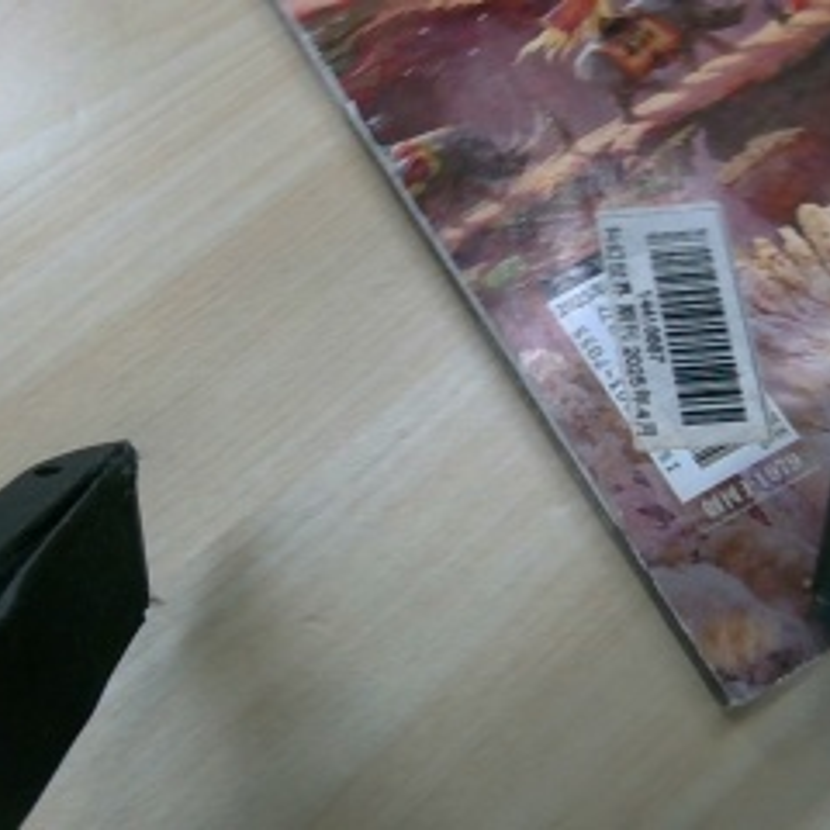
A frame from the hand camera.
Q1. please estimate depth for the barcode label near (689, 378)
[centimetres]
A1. Approximately 11.5 centimeters.

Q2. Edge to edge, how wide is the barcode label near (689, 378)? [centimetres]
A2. Roughly 1.9 centimeters.

